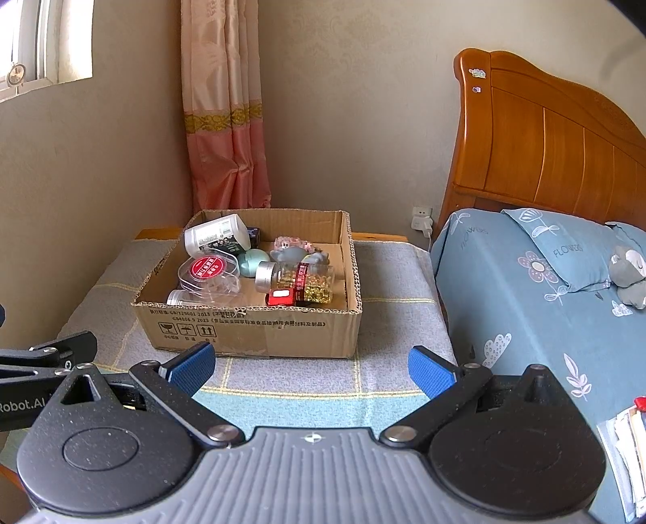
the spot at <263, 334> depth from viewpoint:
31 centimeters.
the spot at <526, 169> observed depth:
85 centimeters.
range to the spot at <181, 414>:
6 centimeters.
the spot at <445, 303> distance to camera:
97 centimeters.
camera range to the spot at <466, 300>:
82 centimeters.
